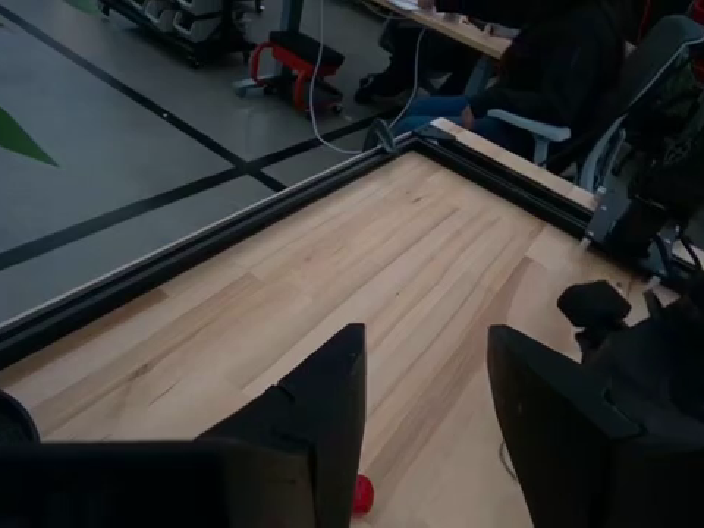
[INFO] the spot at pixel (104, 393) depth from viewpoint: 14in
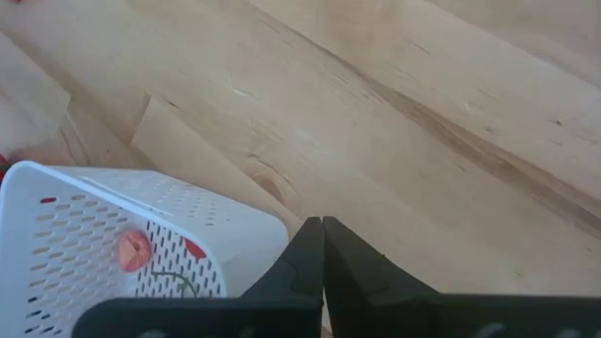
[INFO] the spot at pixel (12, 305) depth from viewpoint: 7in
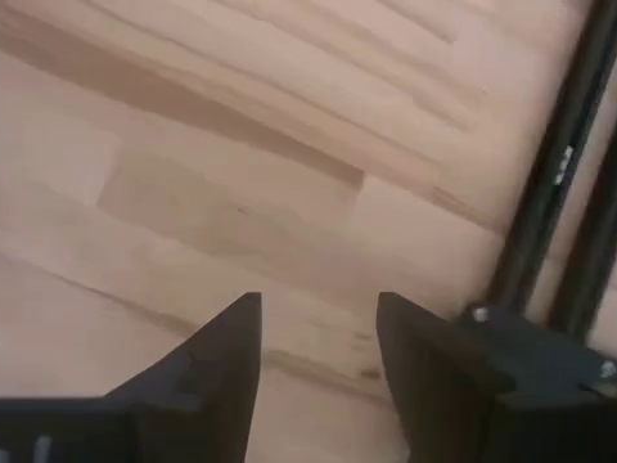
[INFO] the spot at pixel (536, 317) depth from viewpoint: 13in
